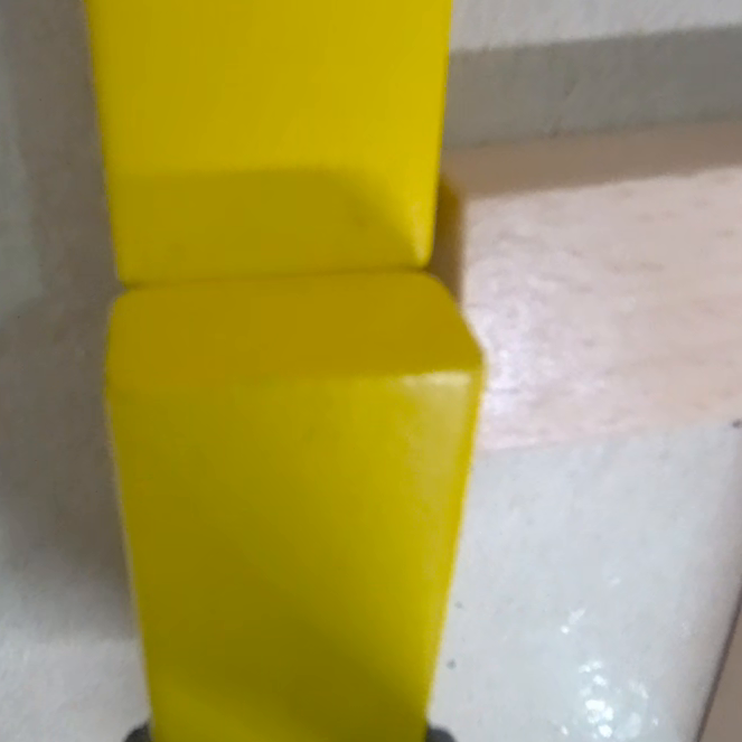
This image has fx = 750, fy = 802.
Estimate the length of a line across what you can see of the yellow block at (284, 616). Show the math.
True size: about 3.2 cm
Edge pixels: (141, 626), (444, 605)
Apparent size = sqrt((444 - 141)^2 + (626 - 605)^2) = 304 px
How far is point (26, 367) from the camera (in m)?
0.087
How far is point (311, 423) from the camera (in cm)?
6.8
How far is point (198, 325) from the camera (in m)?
0.070
